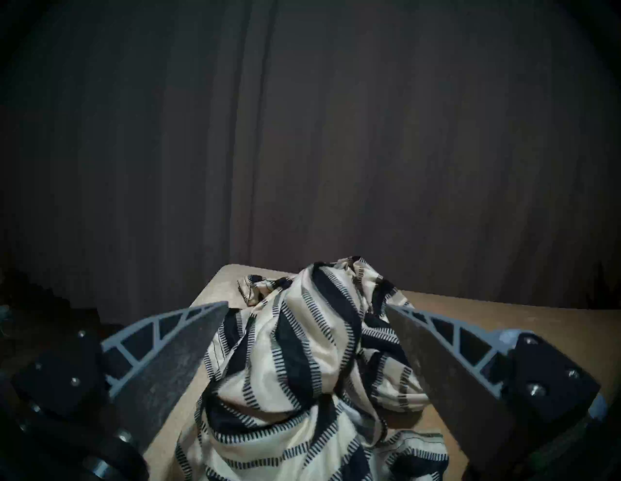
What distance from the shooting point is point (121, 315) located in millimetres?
1065

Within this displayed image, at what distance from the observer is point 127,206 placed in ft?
2.812

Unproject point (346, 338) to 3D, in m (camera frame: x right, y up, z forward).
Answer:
(0.022, -0.056, 0.130)

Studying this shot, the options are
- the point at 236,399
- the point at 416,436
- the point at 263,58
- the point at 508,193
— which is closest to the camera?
the point at 236,399

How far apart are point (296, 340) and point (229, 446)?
0.062m

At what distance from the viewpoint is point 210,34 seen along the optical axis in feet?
2.212

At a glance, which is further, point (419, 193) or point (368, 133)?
point (419, 193)

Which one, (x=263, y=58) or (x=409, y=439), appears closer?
(x=409, y=439)

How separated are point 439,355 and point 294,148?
0.797m

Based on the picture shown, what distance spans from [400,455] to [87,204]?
1.293m

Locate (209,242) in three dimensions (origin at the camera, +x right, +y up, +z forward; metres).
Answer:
(-0.377, -0.012, 0.897)

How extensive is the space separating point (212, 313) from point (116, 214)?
3.552 feet

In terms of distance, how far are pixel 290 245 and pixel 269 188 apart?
229mm

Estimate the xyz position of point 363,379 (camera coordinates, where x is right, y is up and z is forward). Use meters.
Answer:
(0.039, -0.096, 0.153)

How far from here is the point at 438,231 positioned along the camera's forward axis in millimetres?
869

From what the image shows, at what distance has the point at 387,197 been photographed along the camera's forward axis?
0.846 metres

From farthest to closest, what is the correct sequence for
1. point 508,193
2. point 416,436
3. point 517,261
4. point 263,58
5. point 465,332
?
point 517,261 → point 508,193 → point 263,58 → point 416,436 → point 465,332

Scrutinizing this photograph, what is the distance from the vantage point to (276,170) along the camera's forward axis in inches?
31.57

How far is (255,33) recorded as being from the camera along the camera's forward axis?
65.1 centimetres

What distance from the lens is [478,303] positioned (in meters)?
0.344

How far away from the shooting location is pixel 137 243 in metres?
0.918

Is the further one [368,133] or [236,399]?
[368,133]

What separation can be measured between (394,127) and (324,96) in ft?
0.841
